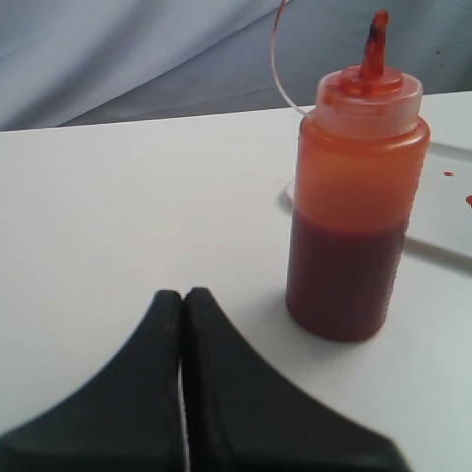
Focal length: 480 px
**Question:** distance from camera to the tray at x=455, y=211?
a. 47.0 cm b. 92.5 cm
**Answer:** a

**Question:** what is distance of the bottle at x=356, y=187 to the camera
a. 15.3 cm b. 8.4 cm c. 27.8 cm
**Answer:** c

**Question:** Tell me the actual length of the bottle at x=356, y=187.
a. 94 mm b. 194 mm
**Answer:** b

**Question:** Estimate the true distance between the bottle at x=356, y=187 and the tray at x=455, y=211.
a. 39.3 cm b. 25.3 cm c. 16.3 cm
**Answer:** b

